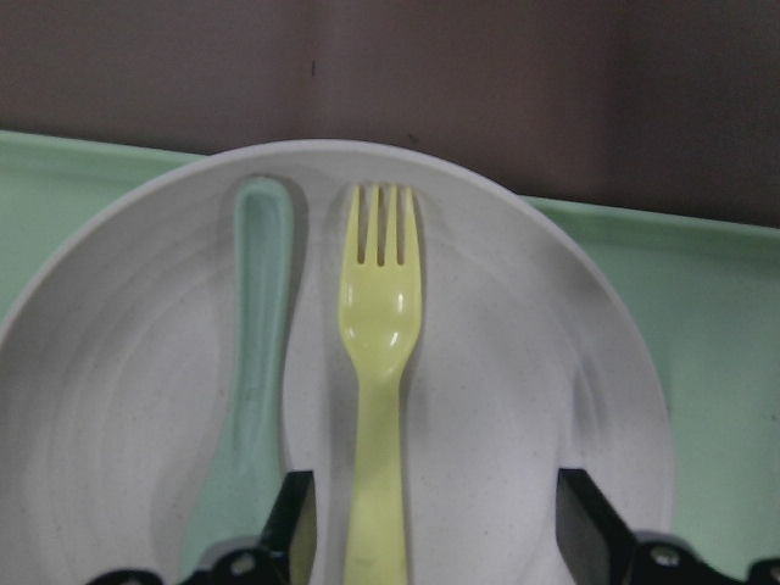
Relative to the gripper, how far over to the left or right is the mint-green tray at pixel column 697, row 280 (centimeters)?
Best guess: 9.0 cm to the right.
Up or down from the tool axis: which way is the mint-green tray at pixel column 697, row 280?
You'd move up.
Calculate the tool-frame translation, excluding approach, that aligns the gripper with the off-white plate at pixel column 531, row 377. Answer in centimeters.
You'd move 3.2 cm to the right and 2.9 cm up.
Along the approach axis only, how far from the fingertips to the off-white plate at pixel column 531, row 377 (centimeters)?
Looks like 2.4 cm.
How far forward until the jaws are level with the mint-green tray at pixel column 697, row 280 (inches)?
Looks like 1.4 in.
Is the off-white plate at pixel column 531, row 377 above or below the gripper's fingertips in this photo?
In the photo, the off-white plate at pixel column 531, row 377 is above the gripper's fingertips.
